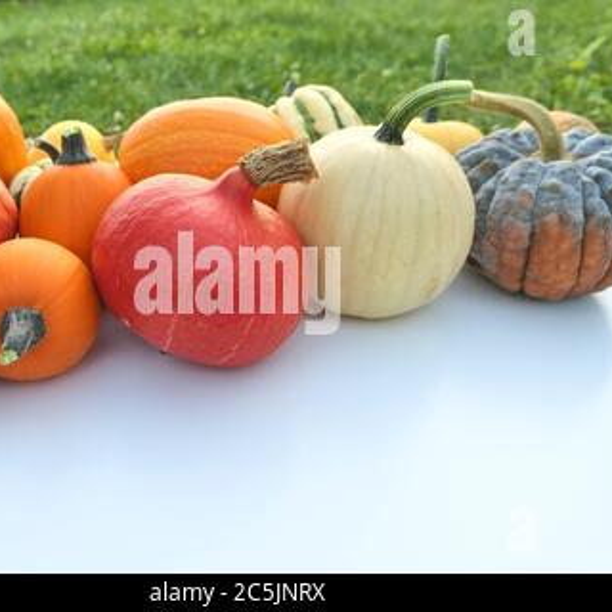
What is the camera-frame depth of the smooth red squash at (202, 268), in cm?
84.4
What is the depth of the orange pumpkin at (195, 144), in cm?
99.0
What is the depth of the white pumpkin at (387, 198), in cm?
92.0
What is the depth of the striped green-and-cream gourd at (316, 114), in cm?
115.5
